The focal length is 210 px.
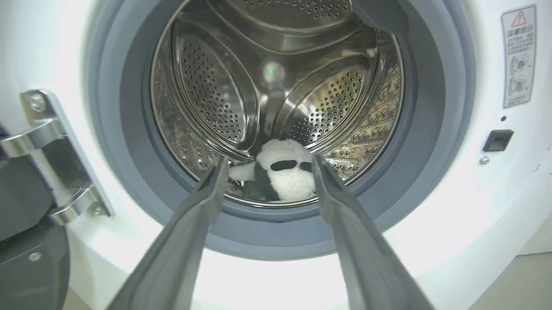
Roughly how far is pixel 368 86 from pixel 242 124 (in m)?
0.36

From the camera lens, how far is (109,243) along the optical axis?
251 millimetres

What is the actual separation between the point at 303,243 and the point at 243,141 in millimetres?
398

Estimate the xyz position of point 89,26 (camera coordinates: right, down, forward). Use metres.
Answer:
(-0.135, -0.091, 0.148)

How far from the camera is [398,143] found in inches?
9.25

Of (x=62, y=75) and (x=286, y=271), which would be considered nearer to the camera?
(x=62, y=75)

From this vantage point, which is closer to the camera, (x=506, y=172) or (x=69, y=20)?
(x=69, y=20)

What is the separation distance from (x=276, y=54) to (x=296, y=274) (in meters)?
0.47

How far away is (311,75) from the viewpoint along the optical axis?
0.56 m

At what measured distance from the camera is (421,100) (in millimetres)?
194

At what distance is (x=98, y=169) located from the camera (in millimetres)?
211

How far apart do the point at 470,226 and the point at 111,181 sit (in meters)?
0.40

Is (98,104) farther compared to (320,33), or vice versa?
(320,33)

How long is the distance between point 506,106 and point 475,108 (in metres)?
0.03

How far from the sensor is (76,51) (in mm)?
156

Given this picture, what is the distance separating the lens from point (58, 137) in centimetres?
18.2

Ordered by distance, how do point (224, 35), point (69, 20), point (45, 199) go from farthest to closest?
point (224, 35) > point (45, 199) > point (69, 20)

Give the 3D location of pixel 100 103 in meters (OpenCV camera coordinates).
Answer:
(-0.145, -0.039, 0.175)

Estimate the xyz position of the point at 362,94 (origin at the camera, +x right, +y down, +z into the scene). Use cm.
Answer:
(24.6, -15.3, 57.7)

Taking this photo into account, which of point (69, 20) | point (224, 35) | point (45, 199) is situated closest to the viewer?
point (69, 20)

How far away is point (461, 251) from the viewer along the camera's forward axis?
237mm

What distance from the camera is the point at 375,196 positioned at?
25.2 centimetres

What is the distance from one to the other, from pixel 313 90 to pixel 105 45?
1.637 feet
